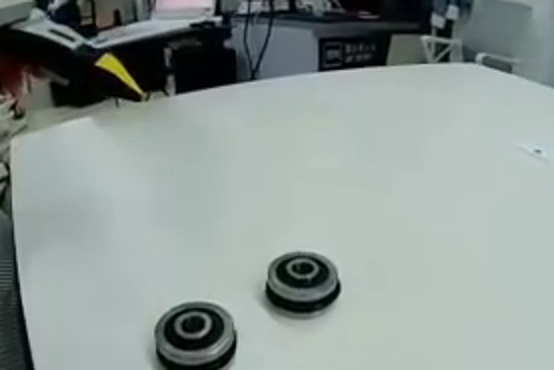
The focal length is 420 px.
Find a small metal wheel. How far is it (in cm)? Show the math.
Position in the image: (199, 331)
Edge pixels: (157, 340), (235, 340)
Apparent span = 235 − 157 = 78 px
Physical span ≈ 4.0 cm
Depth = focal length × physical span / apparent span = 420 × 4.0 / 78 = 21.5 cm
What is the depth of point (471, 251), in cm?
29.3
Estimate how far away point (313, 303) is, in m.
0.237
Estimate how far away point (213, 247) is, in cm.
30.9
